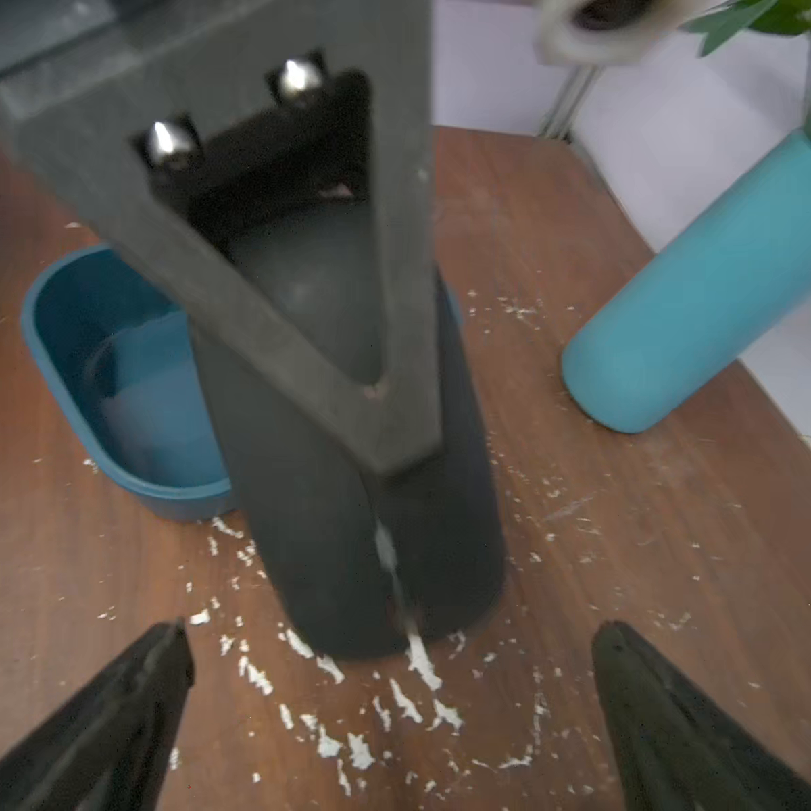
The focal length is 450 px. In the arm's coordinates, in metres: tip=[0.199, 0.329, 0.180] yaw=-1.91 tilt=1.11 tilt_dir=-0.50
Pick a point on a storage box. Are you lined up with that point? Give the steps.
Storage box: at (125, 364)
Going straight down, the gripper lands at: (283, 707)
Offset right in the picture ≈ -0.126 m
Offset up in the picture ≈ 0.175 m
Picture right, in the arm's axes = (cos(yaw), sin(yaw)) = (cos(-1.91), sin(-1.91)) = (-0.333, -0.943)
Picture up, in the arm's axes = (-sin(yaw), cos(yaw)) = (0.943, -0.333)
Move = offset right × picture right + offset up × picture up = -0.126 × (-0.333, -0.943) + 0.175 × (0.943, -0.333) = (0.207, 0.061) m
Target = tip + move = (0.199, 0.329) + (0.207, 0.061) = (0.406, 0.390) m
Length of the move = √(0.207² + 0.061²) = 0.216 m
Lined up (within 0.02 m)? 0.216 ≥ 0.02, so no
